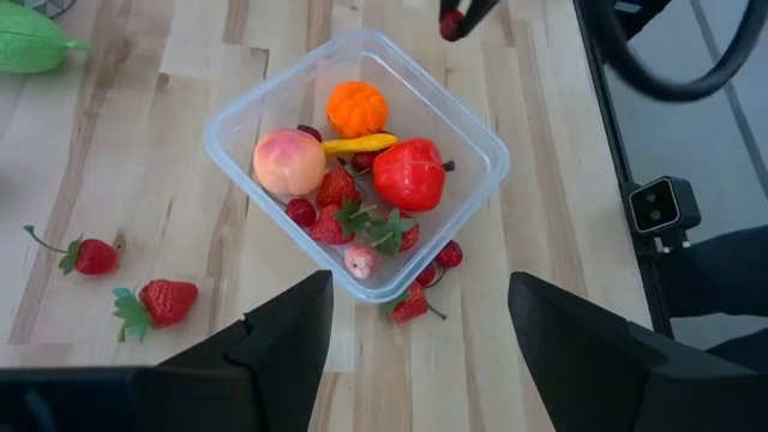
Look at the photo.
Q: For the strawberry seen at x=89, y=258, what's the left/right correction for the gripper?
A) left: 208 mm
B) right: 208 mm
A: A) left: 208 mm
Q: Say which of the stem seen at x=28, y=228 and the smaller berry seen at x=300, y=209 is closer to the gripper's fingertips.
A) the smaller berry
B) the stem
A: A) the smaller berry
Q: If the hand keeps moving straight where it points, how far until the fingertips are level with the strawberry seen at x=89, y=258?
A) 134 mm
B) 203 mm
A: A) 134 mm
Q: Estimate the distance between the fingertips and the large red fruit seen at x=409, y=172.
A) 128 mm
B) 195 mm
C) 84 mm
A: B) 195 mm
